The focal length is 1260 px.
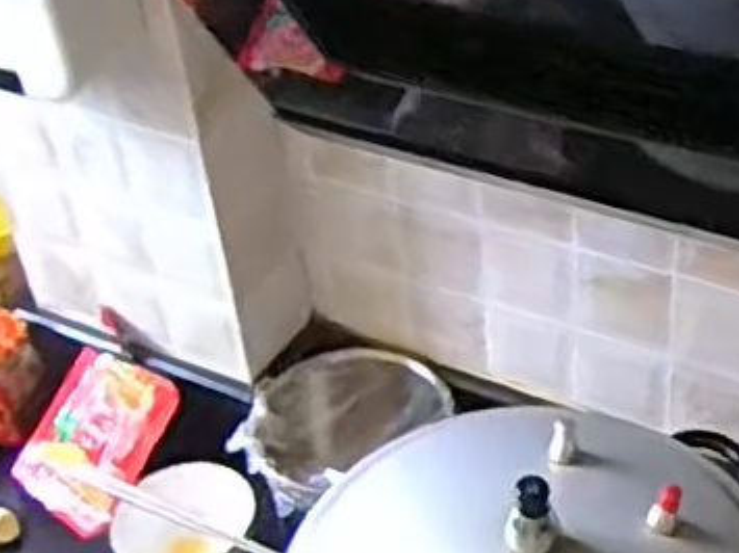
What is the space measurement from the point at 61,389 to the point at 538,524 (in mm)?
571

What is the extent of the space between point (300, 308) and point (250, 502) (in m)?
0.161

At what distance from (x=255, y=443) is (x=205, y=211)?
0.181 metres

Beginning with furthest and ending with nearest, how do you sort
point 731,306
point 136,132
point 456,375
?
point 456,375 → point 136,132 → point 731,306

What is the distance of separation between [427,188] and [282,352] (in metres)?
0.195

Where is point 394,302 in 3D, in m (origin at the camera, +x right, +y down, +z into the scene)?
(0.021, 0.022, 1.051)

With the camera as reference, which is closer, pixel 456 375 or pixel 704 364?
pixel 704 364

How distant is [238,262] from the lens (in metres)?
0.952

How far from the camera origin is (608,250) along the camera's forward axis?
0.862 metres

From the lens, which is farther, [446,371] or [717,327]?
[446,371]

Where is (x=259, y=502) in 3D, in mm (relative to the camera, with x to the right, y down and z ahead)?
(-84, 172, 967)

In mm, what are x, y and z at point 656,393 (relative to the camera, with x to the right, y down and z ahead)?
(209, 85, 902)

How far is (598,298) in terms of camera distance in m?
0.891

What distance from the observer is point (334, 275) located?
105.8 centimetres

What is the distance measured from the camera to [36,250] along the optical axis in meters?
1.059

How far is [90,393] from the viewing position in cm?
107.1

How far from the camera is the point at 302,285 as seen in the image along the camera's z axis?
1.028m

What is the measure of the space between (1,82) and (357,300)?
33.9cm

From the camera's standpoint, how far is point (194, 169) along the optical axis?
2.989ft

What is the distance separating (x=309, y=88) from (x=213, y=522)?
0.405m

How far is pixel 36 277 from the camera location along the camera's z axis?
3.544 ft

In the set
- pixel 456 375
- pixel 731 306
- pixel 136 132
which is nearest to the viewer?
pixel 731 306

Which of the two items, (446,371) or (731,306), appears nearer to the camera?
(731,306)
